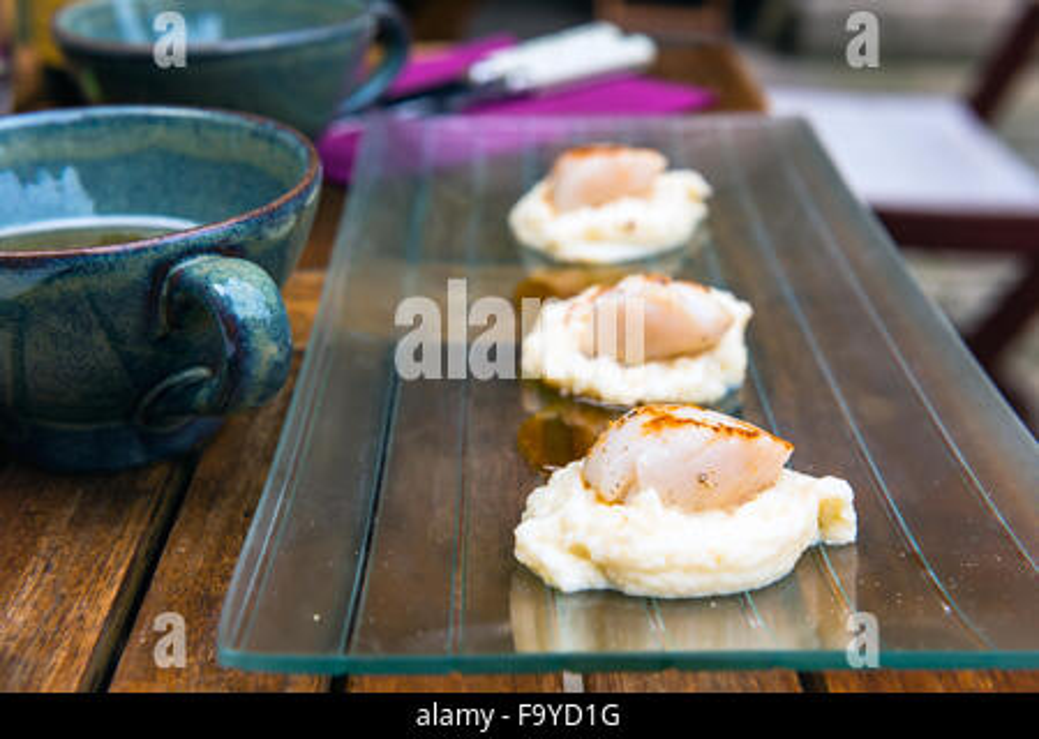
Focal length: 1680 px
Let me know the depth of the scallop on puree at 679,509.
36.7 centimeters.
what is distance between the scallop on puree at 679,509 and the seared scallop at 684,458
1.1 centimeters.
